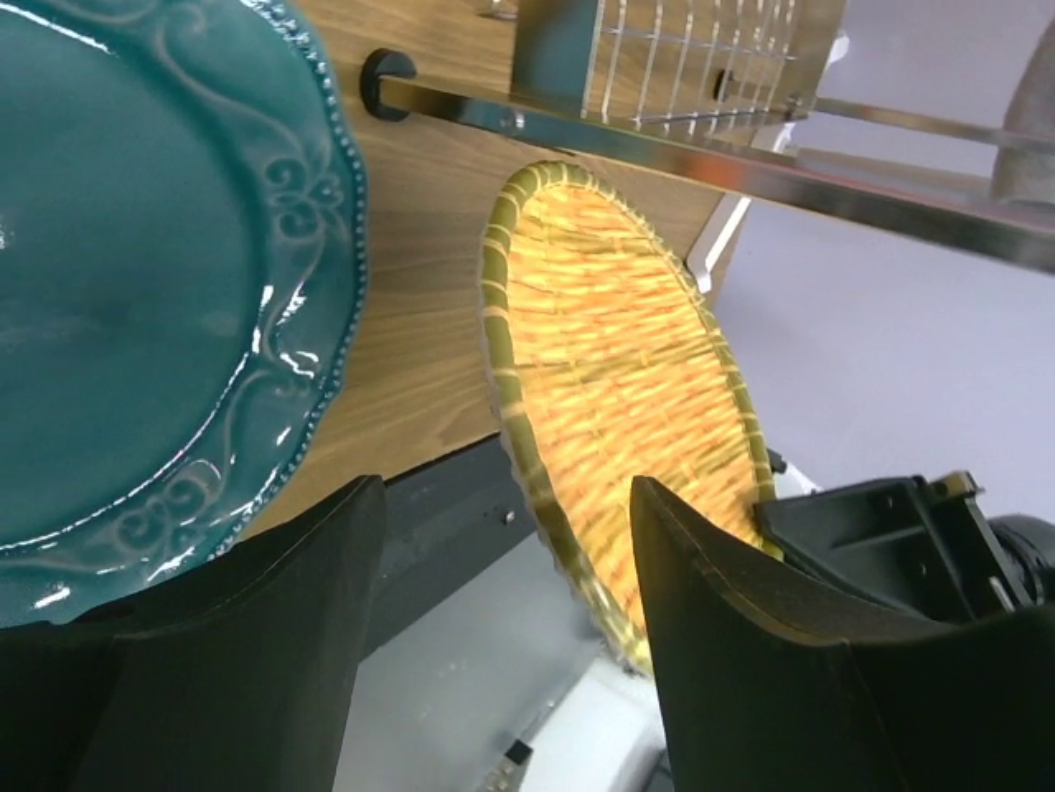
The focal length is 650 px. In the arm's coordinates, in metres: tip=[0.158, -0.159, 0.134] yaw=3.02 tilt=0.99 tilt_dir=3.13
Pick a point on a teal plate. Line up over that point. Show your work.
Teal plate: pixel (132, 281)
Spot straight below the gripper: (191, 319)
Offset right in the picture ≈ -0.010 m
Offset up in the picture ≈ 0.019 m
Picture right, in the arm's axes = (cos(yaw), sin(yaw)) = (cos(3.02), sin(3.02)) = (-0.993, 0.121)
Picture up, in the arm's axes = (-sin(yaw), cos(yaw)) = (-0.121, -0.993)
Move = offset right * picture right + offset up * picture up = -0.010 * (-0.993, 0.121) + 0.019 * (-0.121, -0.993) = (0.008, -0.020) m
New position = tip + move = (0.158, -0.159) + (0.008, -0.020) = (0.166, -0.179) m
Length of the move = sqrt(0.008^2 + (-0.020)^2) = 0.022 m
Lined up to begin with (within 0.02 m)? 0.022 >= 0.02, so no
